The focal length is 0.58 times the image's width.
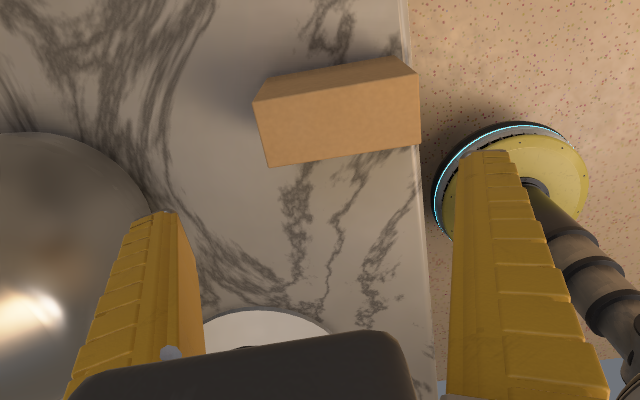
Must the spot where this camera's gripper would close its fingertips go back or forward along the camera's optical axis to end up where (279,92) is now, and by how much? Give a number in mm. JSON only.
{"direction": "forward", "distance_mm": 137}

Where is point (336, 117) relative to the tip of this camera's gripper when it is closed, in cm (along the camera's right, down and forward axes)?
(1.3, -6.9, 12.9)

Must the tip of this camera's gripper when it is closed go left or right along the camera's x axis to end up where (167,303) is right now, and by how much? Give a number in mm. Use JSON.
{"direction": "left", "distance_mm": 42}

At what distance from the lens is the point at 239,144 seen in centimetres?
41.4

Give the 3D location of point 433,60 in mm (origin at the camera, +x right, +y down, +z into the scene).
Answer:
(370, -454, 1227)

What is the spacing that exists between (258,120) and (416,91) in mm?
125

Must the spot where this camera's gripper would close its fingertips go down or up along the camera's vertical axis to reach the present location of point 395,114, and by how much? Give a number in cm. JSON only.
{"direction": "up", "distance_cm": 7.1}

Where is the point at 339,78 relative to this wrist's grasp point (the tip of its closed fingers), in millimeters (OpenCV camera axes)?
(16, -105, 145)

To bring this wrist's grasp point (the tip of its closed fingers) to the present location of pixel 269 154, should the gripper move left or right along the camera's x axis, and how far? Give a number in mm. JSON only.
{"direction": "left", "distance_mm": 42}

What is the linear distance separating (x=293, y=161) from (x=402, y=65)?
122 millimetres

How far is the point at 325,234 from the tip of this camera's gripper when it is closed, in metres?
0.304

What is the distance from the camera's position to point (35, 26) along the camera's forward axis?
0.357m

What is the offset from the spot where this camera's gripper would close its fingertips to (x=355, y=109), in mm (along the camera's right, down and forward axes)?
(28, -75, 126)

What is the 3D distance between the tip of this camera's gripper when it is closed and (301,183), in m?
0.270

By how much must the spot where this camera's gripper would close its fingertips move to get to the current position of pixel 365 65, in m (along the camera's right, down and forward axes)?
(0.042, -0.127, 0.176)

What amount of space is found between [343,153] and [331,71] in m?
0.088

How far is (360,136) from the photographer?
30.6 centimetres

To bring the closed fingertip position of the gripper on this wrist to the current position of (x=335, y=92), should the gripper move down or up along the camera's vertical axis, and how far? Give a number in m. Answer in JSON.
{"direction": "up", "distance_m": 0.086}

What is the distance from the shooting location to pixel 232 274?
0.501m

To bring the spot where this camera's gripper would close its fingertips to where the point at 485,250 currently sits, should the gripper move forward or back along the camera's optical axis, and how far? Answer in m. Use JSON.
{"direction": "back", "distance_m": 0.076}
